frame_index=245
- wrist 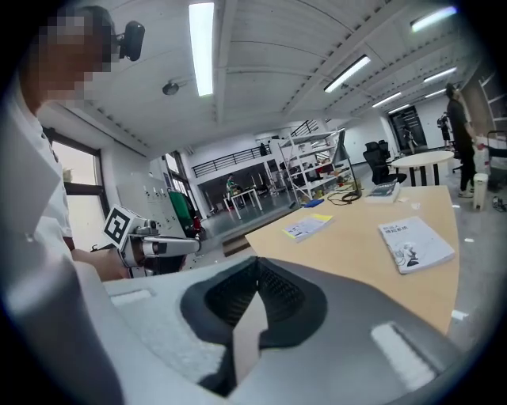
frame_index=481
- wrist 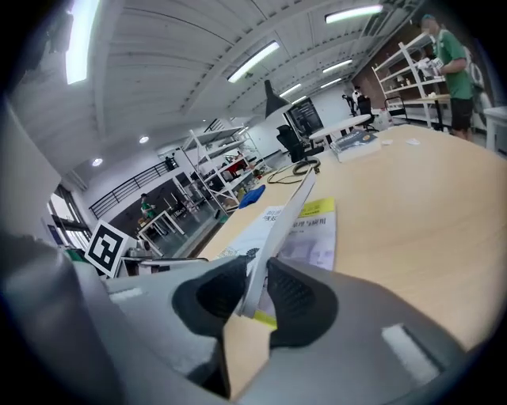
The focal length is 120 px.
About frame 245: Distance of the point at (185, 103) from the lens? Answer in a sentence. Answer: The distance between the camera and the point at (185, 103) comes out to 1531 mm.
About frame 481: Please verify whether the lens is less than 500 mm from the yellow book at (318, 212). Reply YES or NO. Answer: YES
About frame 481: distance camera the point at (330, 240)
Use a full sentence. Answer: The point at (330, 240) appears at a camera distance of 166 mm.
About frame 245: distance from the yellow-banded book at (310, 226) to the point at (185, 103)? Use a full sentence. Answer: The distance of the yellow-banded book at (310, 226) from the point at (185, 103) is about 2463 mm.
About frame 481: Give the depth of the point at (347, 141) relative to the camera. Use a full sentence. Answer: Looking through the camera, the point at (347, 141) is about 431 mm away.
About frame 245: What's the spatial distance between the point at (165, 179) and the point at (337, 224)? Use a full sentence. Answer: The vector from the point at (165, 179) to the point at (337, 224) has a length of 3871 mm.
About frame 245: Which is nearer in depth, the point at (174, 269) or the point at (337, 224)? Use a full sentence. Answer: Checking the point at (174, 269) against the point at (337, 224), the one with less depth is the point at (174, 269).
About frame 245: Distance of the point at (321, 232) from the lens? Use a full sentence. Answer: The z-distance from the camera to the point at (321, 232) is 535 mm.
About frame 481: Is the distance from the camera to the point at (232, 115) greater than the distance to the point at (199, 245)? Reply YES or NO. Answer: YES
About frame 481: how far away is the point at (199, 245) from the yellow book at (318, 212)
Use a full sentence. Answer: Taking depth into account, the yellow book at (318, 212) and the point at (199, 245) are 2101 mm apart.
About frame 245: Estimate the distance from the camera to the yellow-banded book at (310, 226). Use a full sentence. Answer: The estimated depth of the yellow-banded book at (310, 226) from the camera is 611 mm.
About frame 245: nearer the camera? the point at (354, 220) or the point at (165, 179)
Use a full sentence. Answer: The nearer to the camera, of the point at (354, 220) and the point at (165, 179), is the point at (354, 220).
